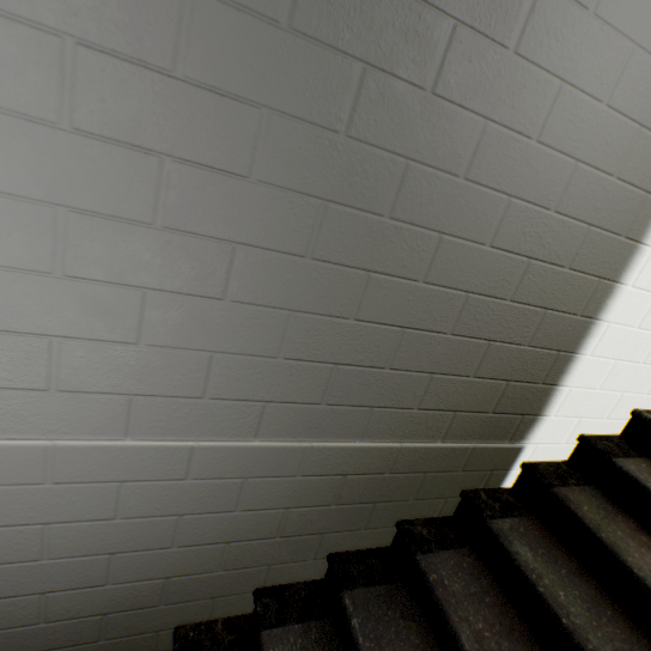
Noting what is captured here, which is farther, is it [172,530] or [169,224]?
[172,530]

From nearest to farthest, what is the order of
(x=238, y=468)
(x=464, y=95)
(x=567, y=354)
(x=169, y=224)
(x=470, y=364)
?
(x=169, y=224), (x=464, y=95), (x=238, y=468), (x=470, y=364), (x=567, y=354)

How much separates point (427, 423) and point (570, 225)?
2.96 feet

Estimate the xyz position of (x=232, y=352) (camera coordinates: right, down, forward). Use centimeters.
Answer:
(-28, 8, 115)

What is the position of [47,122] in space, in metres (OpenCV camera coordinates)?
(-0.58, -0.42, 0.79)

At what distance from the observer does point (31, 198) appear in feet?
2.74

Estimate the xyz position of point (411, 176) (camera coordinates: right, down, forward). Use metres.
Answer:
(0.24, -0.43, 1.09)

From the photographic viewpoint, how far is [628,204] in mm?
1396

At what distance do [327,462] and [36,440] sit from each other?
94 centimetres

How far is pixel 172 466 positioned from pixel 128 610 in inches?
28.9

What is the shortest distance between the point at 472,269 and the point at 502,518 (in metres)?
1.20

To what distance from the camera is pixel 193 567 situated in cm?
151

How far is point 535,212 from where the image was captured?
1281mm

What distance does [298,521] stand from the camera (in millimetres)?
1588

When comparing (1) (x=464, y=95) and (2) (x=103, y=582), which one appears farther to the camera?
(2) (x=103, y=582)

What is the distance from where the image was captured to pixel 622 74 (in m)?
1.16

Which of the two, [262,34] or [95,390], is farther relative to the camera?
[95,390]

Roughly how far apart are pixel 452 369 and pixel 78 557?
148cm

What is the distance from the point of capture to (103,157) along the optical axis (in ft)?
2.77

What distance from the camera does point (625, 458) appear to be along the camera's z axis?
73.5 inches

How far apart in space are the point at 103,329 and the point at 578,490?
210cm

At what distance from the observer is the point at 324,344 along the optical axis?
4.09 feet

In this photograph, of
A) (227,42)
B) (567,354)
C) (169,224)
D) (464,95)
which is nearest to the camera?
(227,42)
